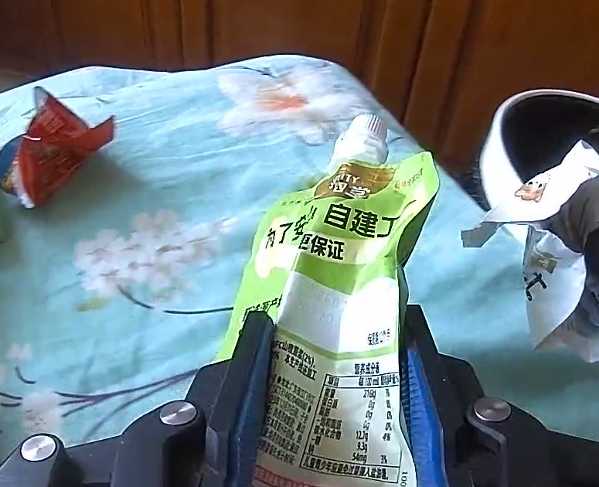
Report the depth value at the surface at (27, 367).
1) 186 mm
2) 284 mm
1
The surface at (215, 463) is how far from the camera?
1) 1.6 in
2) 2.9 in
2
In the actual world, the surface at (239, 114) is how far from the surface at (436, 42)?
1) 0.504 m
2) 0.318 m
1
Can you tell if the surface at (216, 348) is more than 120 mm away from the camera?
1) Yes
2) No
1
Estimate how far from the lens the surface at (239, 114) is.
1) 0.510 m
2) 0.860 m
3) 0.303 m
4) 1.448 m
3
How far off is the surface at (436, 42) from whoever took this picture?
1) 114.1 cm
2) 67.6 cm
2
